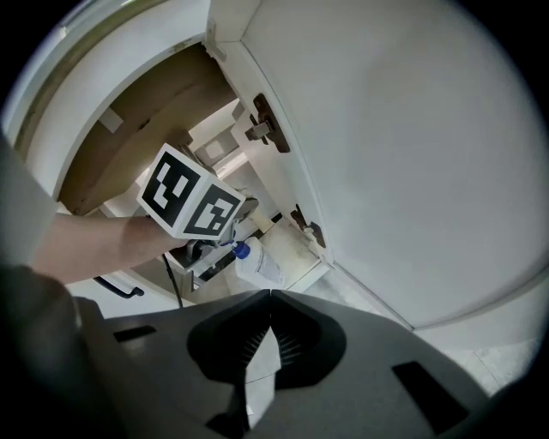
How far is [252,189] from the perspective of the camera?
2.033ft

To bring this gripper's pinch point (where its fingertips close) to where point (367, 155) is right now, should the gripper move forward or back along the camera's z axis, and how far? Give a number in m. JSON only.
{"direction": "back", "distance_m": 0.044}

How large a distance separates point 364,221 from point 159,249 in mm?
225

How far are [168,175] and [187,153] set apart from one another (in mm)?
283

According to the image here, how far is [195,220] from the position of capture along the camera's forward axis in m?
0.106

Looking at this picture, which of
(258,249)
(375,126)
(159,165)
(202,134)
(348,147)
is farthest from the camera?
(202,134)

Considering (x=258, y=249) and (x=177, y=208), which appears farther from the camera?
(x=258, y=249)

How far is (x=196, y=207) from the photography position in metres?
0.101

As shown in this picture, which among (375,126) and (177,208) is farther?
(177,208)

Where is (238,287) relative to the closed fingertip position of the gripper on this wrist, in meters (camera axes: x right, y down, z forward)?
(-0.101, 0.153, 0.276)

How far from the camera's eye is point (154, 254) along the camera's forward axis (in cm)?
12.6

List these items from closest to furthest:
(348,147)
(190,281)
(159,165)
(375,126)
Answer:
(375,126) < (348,147) < (159,165) < (190,281)

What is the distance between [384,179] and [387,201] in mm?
16

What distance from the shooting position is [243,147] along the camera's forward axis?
1.000 ft

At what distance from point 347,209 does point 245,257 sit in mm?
196

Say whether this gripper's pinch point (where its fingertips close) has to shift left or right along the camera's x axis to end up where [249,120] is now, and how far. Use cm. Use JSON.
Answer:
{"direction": "left", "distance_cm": 3.0}

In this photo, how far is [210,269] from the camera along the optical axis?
0.724m

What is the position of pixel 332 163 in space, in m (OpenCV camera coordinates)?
(0.047, -0.047, 0.093)

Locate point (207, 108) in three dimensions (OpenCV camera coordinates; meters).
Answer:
(-0.167, -0.292, 0.246)

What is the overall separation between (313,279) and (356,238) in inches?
10.97

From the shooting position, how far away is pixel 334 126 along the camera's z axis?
6.7cm

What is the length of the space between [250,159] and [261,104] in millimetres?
238

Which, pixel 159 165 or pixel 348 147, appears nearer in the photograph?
pixel 348 147

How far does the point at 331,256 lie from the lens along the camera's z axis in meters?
0.239

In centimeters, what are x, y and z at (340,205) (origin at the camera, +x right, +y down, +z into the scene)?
(6.8, -1.8, 12.0)

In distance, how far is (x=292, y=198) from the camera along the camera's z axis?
0.831ft

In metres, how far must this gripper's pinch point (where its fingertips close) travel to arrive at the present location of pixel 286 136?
0.137
